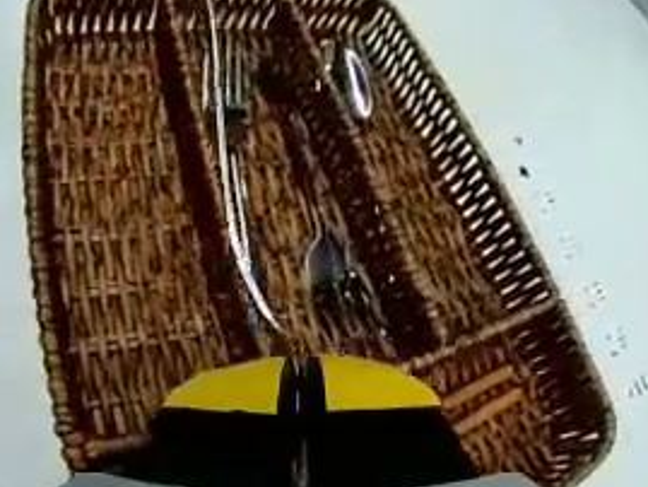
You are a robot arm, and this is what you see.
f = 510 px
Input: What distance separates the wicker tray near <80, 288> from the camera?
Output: 23 cm
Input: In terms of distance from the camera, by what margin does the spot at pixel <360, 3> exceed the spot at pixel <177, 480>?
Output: 27 cm
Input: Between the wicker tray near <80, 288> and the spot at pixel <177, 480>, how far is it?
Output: 18 cm
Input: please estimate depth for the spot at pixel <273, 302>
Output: 26 cm
